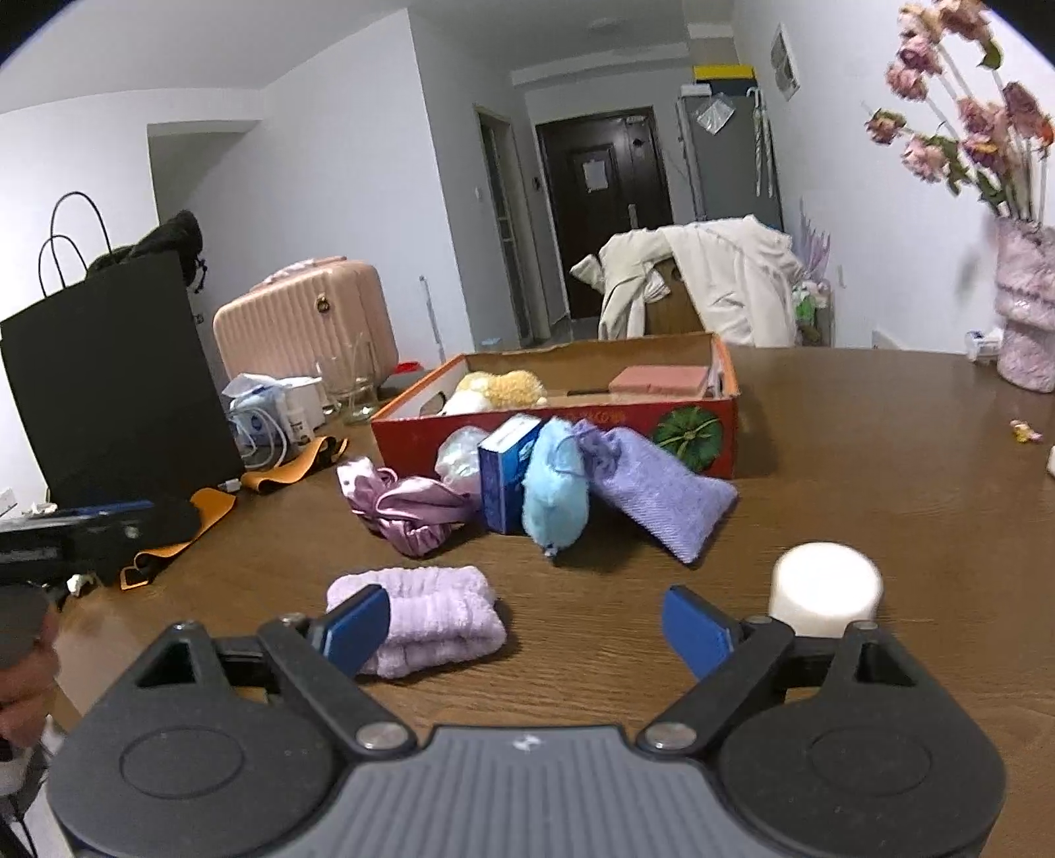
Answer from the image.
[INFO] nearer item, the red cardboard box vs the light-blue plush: light-blue plush
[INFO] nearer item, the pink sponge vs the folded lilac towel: folded lilac towel
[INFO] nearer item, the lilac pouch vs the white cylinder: white cylinder
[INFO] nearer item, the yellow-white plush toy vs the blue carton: blue carton
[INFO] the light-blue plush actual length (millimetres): 91
